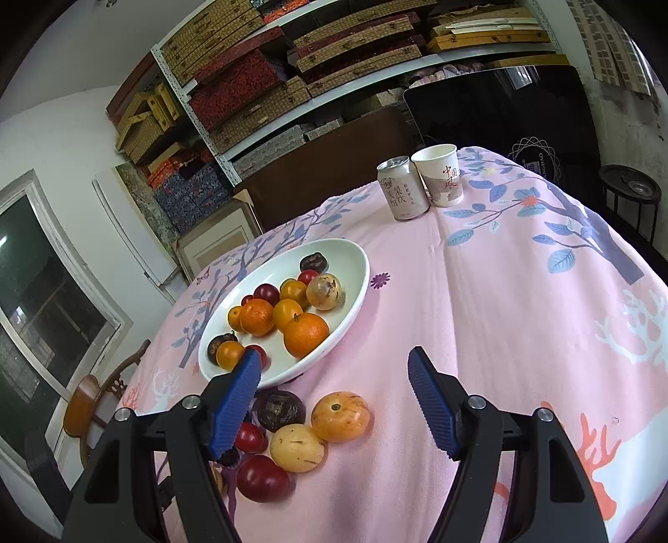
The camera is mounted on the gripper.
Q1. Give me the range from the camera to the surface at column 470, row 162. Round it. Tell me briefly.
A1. It's 41 cm away.

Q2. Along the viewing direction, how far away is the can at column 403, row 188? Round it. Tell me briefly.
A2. Maybe 35 cm.

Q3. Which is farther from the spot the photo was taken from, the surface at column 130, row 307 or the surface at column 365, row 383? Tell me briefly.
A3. I'd go with the surface at column 130, row 307.

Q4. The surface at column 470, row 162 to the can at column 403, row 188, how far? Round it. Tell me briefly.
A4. Best guess: 21 cm.

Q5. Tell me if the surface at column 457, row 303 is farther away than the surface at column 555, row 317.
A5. yes

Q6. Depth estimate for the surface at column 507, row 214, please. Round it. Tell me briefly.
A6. I'd estimate 26 cm.

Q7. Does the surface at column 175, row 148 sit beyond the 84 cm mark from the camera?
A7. yes

